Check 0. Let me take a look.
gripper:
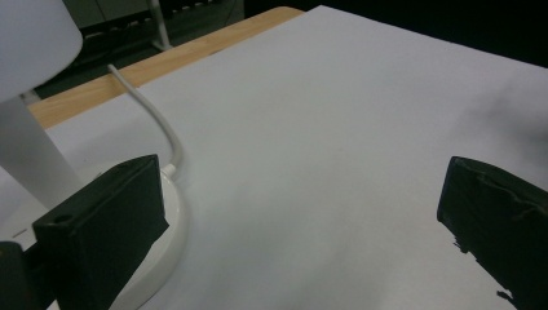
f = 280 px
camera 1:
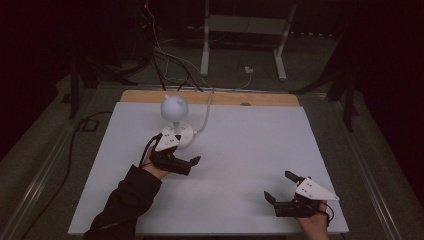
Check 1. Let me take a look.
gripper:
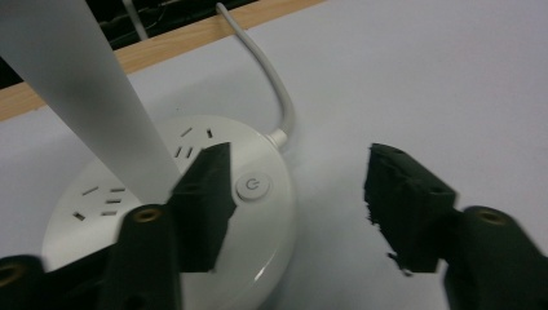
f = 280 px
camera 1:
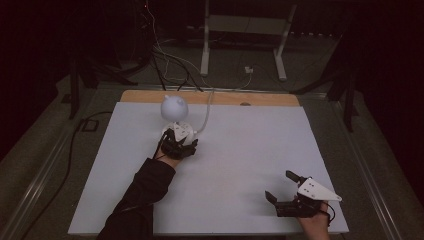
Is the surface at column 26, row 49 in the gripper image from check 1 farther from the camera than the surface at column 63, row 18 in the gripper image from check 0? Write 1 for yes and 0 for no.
0

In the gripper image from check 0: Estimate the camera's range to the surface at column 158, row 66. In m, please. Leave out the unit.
0.395

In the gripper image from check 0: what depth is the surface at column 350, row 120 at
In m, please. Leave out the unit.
0.311

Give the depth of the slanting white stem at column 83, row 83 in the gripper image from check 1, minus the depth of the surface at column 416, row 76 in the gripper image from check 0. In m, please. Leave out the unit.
-0.301

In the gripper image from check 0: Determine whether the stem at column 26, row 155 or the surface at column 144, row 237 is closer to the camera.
surface at column 144, row 237

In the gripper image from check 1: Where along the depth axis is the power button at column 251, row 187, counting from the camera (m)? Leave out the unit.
0.133

